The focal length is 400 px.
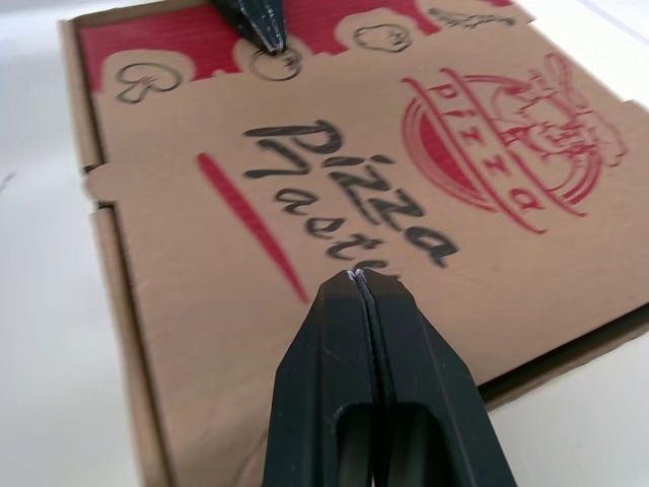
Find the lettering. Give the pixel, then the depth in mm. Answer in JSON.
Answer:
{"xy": [354, 244], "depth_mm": 115}

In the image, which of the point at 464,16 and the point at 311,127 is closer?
the point at 311,127

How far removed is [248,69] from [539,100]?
0.113 metres

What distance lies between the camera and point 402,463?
62mm

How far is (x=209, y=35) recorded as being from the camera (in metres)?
0.161

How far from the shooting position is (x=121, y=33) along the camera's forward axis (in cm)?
15.9

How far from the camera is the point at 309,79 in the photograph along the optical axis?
0.150 m

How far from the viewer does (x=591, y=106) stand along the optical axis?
15.1 centimetres

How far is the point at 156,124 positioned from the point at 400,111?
8.5cm

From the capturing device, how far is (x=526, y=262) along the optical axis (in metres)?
0.113

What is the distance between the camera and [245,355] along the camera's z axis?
93 millimetres

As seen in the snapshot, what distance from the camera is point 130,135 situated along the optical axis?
0.431ft

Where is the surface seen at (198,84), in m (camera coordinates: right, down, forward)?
(-0.047, -0.059, 0.146)

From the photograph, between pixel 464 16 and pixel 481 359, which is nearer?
pixel 481 359

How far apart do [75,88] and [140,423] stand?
13.2cm

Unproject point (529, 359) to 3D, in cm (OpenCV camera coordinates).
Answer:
(5.0, 2.9, 9.8)

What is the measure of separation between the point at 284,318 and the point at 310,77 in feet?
0.317

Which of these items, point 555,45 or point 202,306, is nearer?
point 202,306
